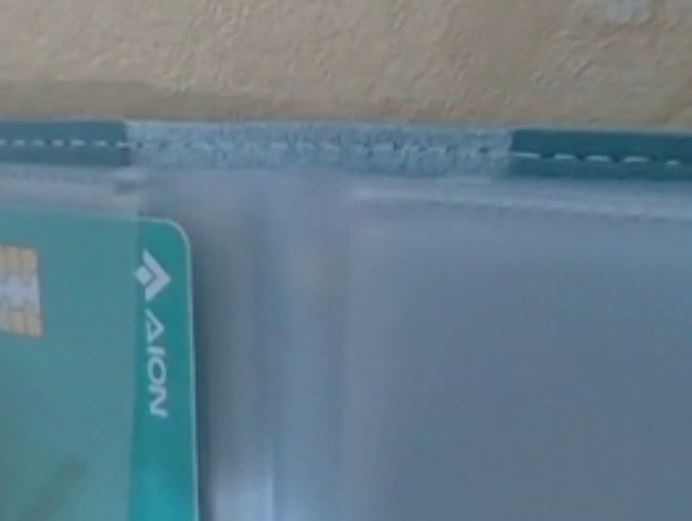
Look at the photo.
The distance from the camera to the teal credit card near x=46, y=498 is thirteen centimetres.
Along the camera's viewing axis, the spot at x=627, y=297 is ten centimetres out.
Of the spot at x=558, y=91 and the spot at x=151, y=511, the one nearer the lens is the spot at x=558, y=91.
The 3D distance between the teal credit card near x=46, y=498 and the spot at x=56, y=294 comes to three centimetres.
